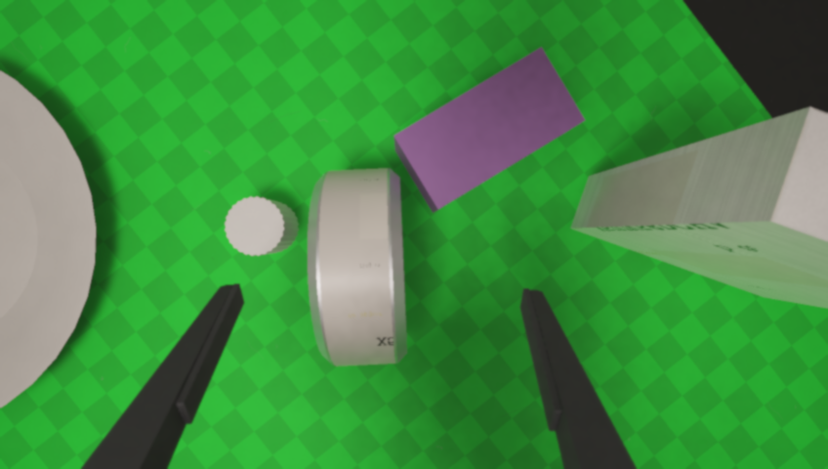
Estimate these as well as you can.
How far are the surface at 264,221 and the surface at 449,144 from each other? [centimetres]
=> 9
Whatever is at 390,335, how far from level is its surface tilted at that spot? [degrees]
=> 35
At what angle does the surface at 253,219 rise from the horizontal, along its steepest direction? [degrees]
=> 0
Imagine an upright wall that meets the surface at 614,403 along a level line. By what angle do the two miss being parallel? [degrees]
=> 90
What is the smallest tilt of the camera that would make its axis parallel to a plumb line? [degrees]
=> 1
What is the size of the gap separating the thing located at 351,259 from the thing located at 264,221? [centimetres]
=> 2
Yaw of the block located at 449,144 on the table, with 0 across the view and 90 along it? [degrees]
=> 31
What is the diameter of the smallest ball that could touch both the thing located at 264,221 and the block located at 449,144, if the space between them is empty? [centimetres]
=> 6
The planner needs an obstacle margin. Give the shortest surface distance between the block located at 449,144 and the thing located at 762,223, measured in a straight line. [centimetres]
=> 3
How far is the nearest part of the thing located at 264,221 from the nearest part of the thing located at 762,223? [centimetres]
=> 15
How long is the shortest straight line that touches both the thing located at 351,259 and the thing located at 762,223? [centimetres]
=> 9
